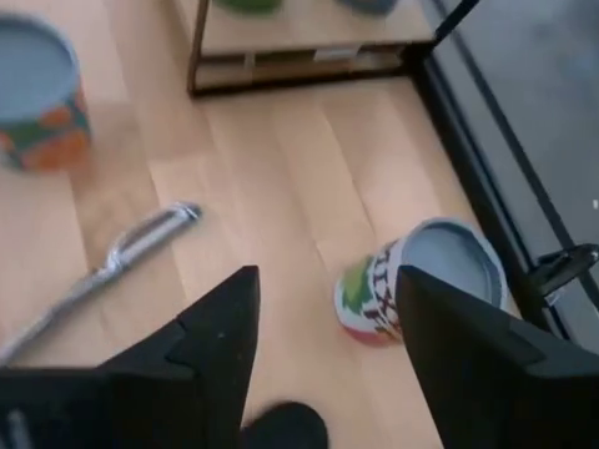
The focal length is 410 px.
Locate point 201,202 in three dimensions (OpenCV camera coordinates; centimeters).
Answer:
(-6.4, -1.4, 26.5)

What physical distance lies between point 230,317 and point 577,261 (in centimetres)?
32.9

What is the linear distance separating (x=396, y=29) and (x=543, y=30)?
2.024m

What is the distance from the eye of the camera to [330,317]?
269mm

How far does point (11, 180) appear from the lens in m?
0.230

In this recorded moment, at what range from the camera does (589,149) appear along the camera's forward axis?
169.6 centimetres

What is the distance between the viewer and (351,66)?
1.088ft

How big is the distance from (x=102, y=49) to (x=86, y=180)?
0.332 feet

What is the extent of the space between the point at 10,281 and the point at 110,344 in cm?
6.4

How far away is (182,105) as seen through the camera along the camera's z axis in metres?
0.284

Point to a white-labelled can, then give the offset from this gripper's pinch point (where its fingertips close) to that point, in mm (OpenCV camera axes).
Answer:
[384,277], offset (38, 9, 107)

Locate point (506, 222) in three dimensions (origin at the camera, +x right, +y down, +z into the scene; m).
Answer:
(0.166, -0.001, 0.329)

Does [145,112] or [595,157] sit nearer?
[145,112]

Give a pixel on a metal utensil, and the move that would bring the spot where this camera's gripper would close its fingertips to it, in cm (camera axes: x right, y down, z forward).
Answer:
(97, 281), offset (-11.6, 1.2, 10.6)

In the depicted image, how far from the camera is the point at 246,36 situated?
0.867 feet

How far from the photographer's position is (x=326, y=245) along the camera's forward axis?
0.937 feet

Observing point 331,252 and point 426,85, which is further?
point 426,85

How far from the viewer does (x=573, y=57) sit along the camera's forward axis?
1897 mm

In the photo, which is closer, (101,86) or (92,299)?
(92,299)
